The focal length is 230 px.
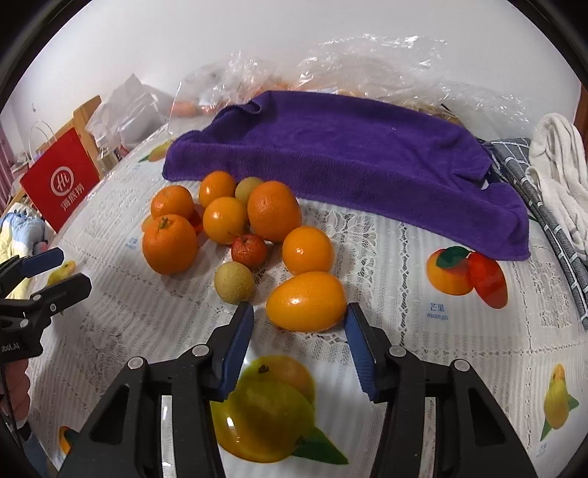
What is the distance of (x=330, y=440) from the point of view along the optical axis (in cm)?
8.2

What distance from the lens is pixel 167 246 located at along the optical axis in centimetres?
12.5

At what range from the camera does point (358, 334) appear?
9.2 centimetres

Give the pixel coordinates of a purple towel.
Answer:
(349,158)

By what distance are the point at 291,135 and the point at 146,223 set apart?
7.57 inches

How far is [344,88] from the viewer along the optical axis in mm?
295

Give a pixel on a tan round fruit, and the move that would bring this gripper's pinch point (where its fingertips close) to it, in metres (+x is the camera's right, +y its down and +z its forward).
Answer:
[234,282], offset (-0.037, -0.019, -0.008)

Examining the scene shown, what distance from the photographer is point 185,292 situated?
0.14 meters

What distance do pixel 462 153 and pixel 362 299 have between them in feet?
0.83

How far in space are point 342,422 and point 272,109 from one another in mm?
370

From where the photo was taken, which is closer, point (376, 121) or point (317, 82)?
point (376, 121)

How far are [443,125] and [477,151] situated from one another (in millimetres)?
70

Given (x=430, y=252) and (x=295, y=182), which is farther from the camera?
(x=295, y=182)

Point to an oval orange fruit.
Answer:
(307,302)

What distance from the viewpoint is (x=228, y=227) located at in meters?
0.14

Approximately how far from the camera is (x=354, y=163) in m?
0.15

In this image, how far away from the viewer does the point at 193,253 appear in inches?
5.52

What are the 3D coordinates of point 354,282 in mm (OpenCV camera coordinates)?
(35, 20, 139)

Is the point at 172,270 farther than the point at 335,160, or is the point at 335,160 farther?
the point at 335,160

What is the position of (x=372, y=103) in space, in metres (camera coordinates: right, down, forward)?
(0.108, -0.215, 0.268)
